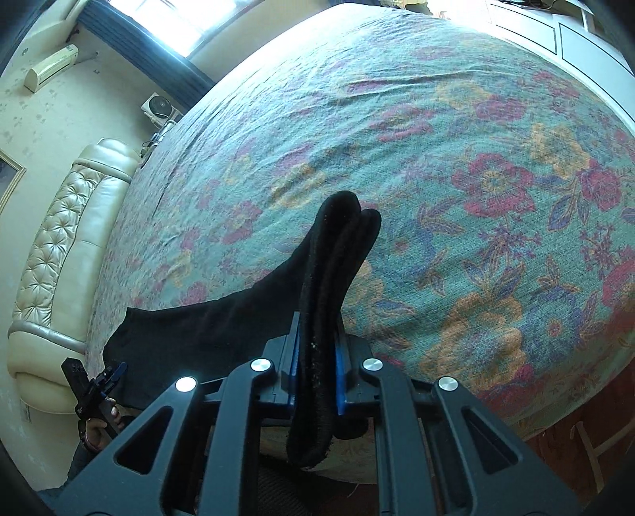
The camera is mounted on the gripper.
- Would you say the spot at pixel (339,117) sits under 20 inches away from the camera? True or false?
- true
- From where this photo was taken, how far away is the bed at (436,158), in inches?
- 8.2 inches
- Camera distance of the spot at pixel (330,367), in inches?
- 3.4 inches
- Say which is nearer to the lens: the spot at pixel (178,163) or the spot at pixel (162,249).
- the spot at pixel (162,249)
